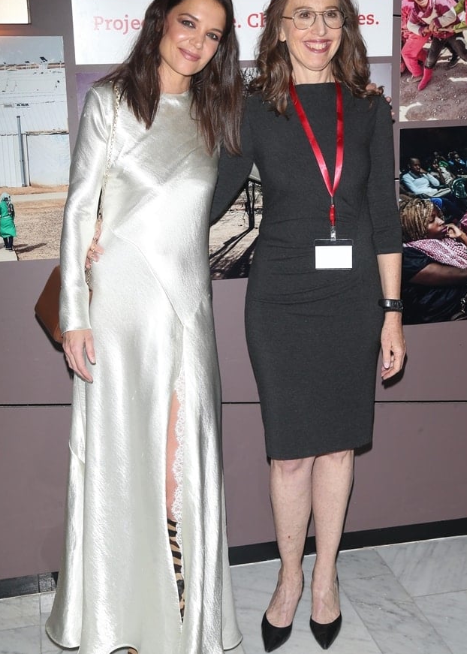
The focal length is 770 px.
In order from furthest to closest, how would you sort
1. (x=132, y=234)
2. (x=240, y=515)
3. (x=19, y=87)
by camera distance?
(x=240, y=515)
(x=19, y=87)
(x=132, y=234)

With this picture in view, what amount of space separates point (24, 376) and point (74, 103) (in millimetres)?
913

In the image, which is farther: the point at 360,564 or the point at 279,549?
the point at 360,564

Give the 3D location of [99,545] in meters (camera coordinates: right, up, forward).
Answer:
(-0.37, -0.60, 2.12)

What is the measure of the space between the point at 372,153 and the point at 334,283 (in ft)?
1.32

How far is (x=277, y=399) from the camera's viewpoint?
2235mm

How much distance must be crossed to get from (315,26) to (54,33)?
0.82m

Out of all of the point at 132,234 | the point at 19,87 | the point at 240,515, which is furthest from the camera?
the point at 240,515

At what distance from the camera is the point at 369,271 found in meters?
2.21

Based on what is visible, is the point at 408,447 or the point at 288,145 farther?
the point at 408,447

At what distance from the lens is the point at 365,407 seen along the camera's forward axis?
2.30 metres

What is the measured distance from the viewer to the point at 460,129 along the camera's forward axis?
2688 mm

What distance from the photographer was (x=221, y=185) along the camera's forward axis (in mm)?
2209

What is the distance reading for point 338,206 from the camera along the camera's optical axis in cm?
214

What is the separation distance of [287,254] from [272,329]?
218mm

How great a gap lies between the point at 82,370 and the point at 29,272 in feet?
2.07

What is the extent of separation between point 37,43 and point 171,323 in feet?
3.30

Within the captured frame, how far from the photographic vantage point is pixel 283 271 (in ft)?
7.12

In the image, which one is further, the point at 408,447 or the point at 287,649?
the point at 408,447

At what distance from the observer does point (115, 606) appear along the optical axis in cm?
217

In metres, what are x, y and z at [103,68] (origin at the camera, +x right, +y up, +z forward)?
(-0.40, 0.80, 2.39)

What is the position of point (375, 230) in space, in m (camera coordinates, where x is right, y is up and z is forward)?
(0.42, 0.28, 2.27)

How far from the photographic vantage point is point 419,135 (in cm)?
266
